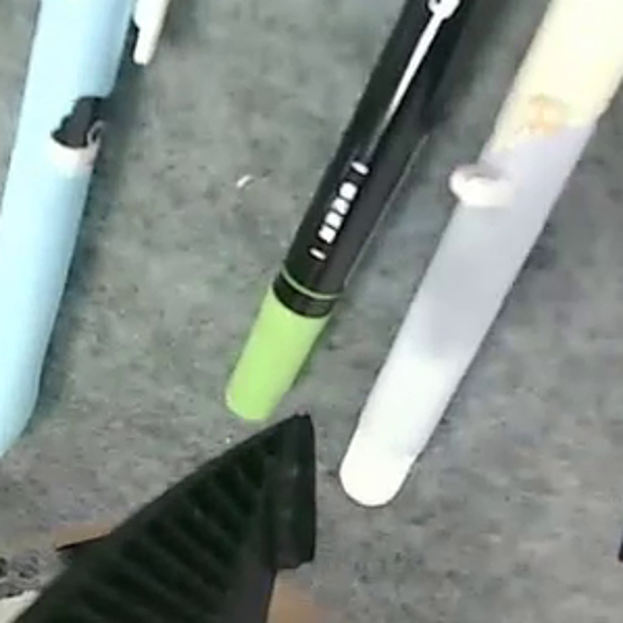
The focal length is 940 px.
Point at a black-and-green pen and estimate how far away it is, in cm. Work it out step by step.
Pixel: (367, 176)
Endpoints: (343, 133), (409, 166)
Apparent span = sqrt((409 - 343)^2 + (166 - 133)^2) = 74 px
True span: about 1.1 cm
Depth = focal length * true span / apparent span = 940 * 1.1 / 74 = 14.0 cm
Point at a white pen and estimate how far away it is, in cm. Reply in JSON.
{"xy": [544, 155], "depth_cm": 13.5}
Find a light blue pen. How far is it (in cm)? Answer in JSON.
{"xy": [76, 92], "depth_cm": 13.1}
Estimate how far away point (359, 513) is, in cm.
18.6
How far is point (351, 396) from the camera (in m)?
0.171
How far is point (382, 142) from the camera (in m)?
0.135
